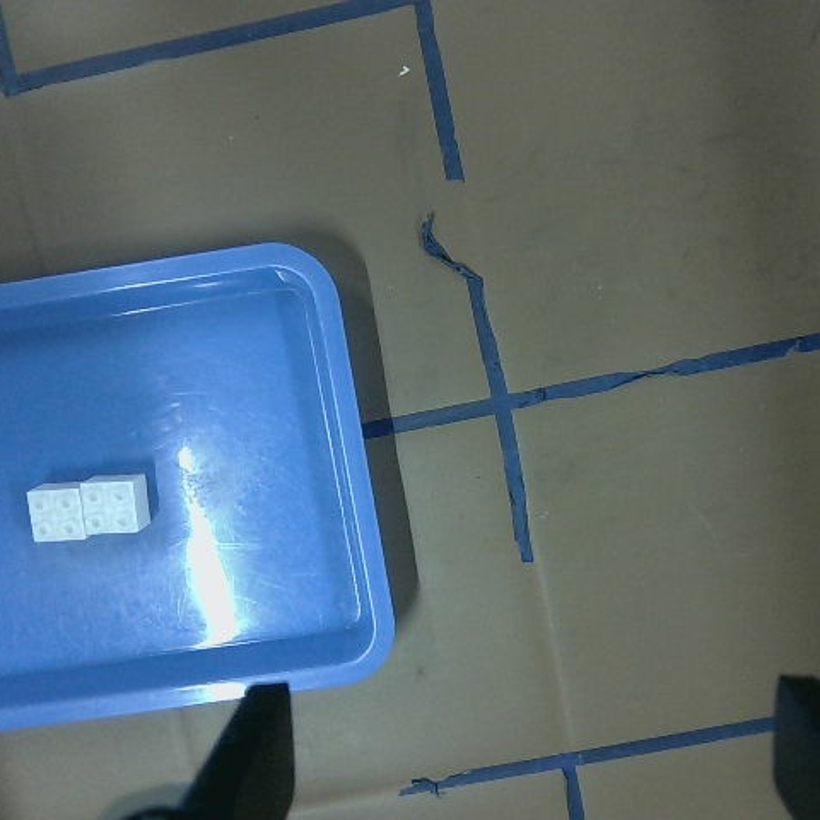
Query: find the forward offset of the block at [53, 503] from the fingertips along the gripper's pointing direction
Use m.
Result: approx. 0.311 metres
Query: Work out how far left or right the block at [53, 503] is from the claw. Use m.
Result: 0.261 metres left
